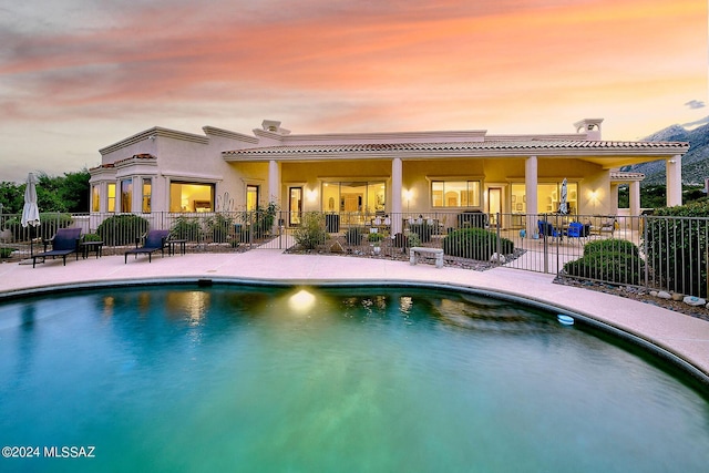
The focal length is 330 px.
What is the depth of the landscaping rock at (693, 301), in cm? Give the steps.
Opposite edges: (683, 298), (706, 303)
Real size ≈ 37.8 cm
Apparent size = √((706 − 683)² + (303 − 298)²) = 24 px
Depth = focal length × real size ÷ apparent size = 330 × 37.8 ÷ 24 = 519.7 cm
